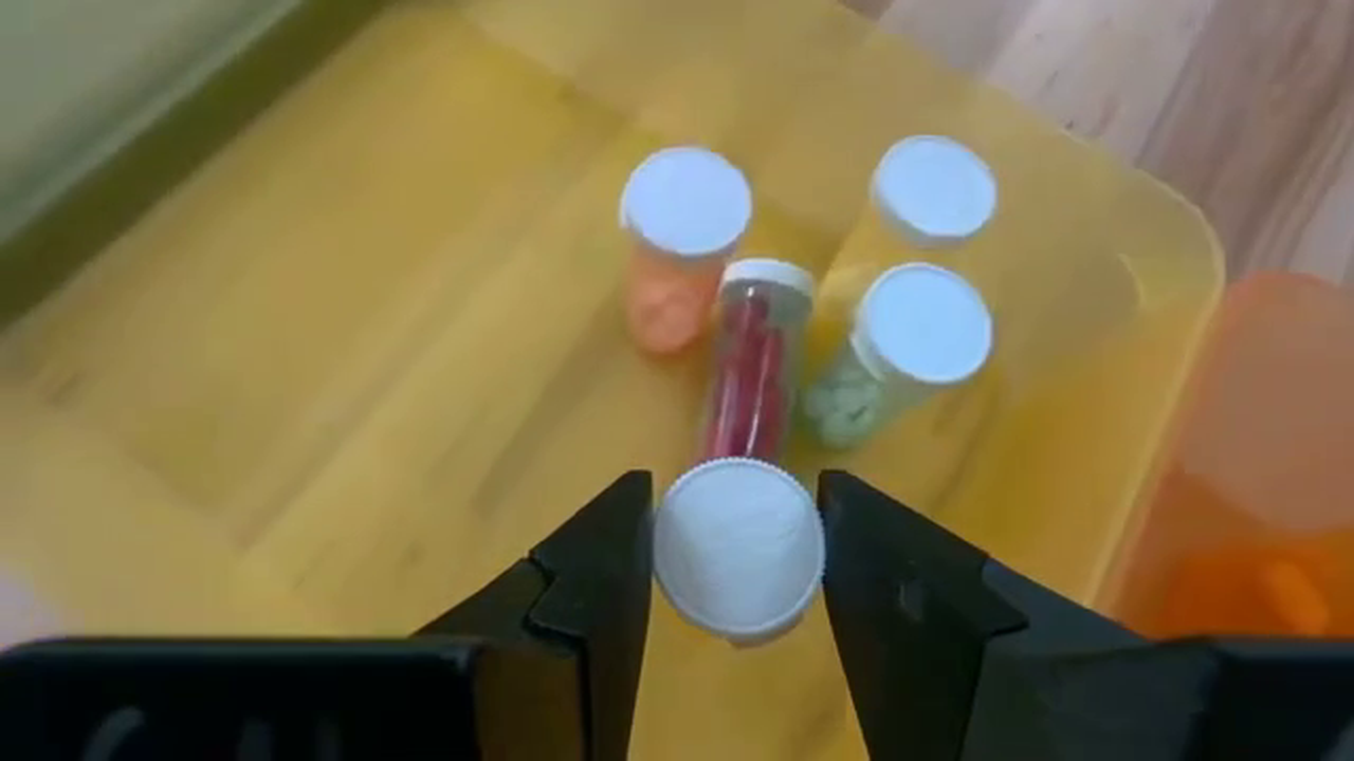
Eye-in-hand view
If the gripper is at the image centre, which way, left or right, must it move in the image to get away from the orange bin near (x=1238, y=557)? left
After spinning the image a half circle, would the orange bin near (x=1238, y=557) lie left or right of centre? left
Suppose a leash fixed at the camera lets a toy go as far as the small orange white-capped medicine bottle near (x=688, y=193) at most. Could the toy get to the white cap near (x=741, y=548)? yes
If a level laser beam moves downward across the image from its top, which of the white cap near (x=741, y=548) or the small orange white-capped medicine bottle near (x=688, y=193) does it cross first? the small orange white-capped medicine bottle
